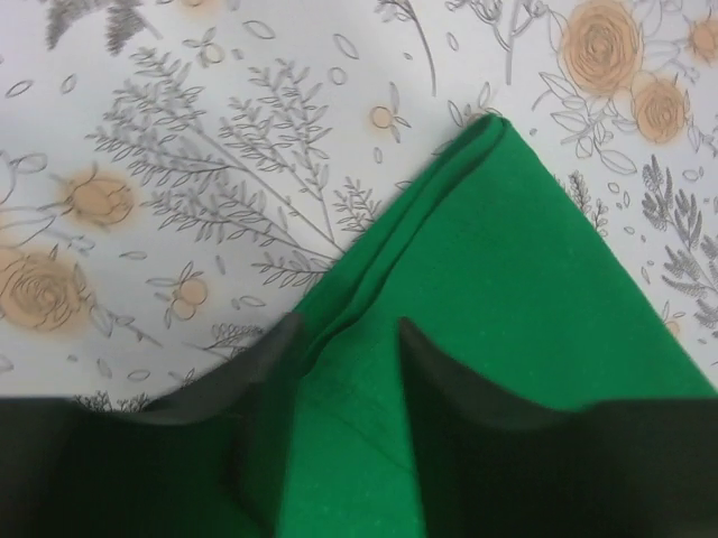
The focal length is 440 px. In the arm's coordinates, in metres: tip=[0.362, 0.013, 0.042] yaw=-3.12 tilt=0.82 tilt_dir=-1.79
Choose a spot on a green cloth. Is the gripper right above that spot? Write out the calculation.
Green cloth: pixel (485, 254)
Where the gripper would land: (333, 314)
Error right in the picture ≈ 0.065 m
Error up in the picture ≈ 0.022 m
Picture right, in the arm's axes = (cos(yaw), sin(yaw)) = (cos(-3.12), sin(-3.12)) = (-1.000, -0.022)
Picture up, in the arm's axes = (-sin(yaw), cos(yaw)) = (0.022, -1.000)
Move = error right × picture right + error up × picture up = 0.065 × (-1.000, -0.022) + 0.022 × (0.022, -1.000) = (-0.065, -0.023) m
Goal = tip + move = (0.362, 0.013) + (-0.065, -0.023) = (0.297, -0.010) m
Distance to move = √((-0.065)² + (-0.023)²) = 0.069 m
Lined up (within 0.02 m)? 0.069 ≥ 0.02, so no
